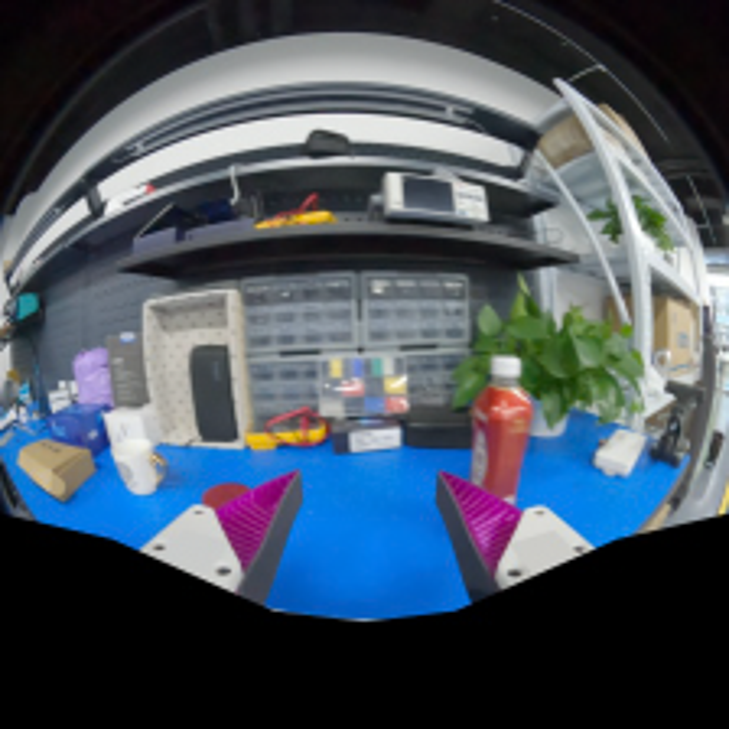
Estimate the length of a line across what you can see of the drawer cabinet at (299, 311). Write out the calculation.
True size ≈ 18.4 cm
Edges: (299, 275), (299, 353)
Apparent size = 353 - 275 = 78 px
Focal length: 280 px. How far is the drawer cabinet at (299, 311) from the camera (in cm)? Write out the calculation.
Depth = focal length × true size / apparent size = 280 × 18.4 / 78 = 66.1 cm
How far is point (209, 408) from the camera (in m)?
0.557
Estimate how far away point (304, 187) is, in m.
0.681
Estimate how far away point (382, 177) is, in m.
0.641
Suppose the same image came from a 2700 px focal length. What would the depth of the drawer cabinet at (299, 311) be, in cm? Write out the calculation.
Depth = focal length × true size / apparent size = 2700 × 18.4 / 78 = 636.9 cm
